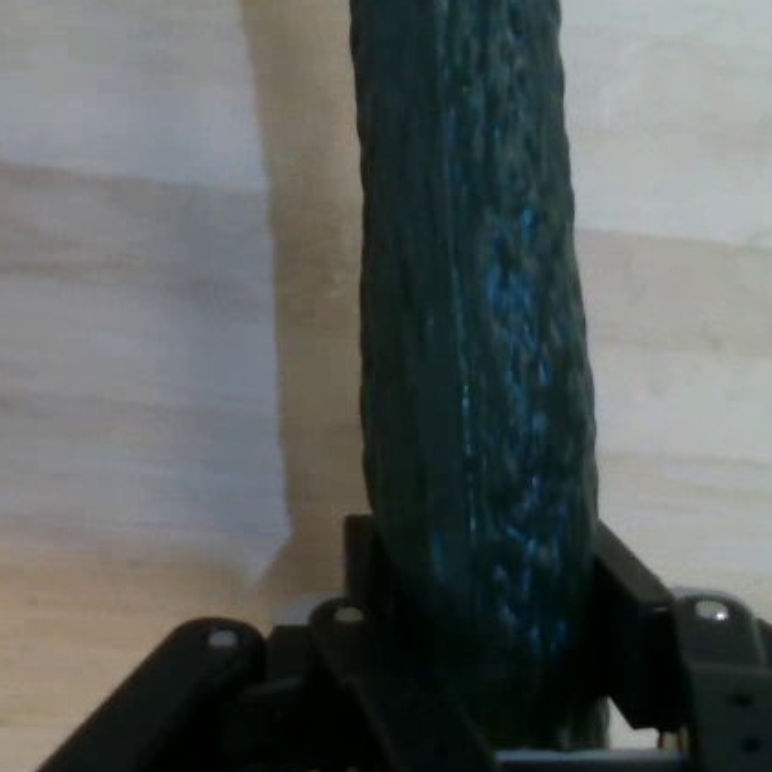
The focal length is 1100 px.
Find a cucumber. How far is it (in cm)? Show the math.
Location: (478, 385)
Endpoints: (362, 351), (587, 342)
Size in pixels = √((587 − 362)² + (351 − 342)²) = 225 px
Physical size ≈ 3.3 cm
Depth = focal length × physical size ÷ size in pixels = 1100 × 3.3 ÷ 225 = 16.1 cm
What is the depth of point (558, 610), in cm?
15.1
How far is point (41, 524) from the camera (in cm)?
22.8
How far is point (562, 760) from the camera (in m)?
0.110
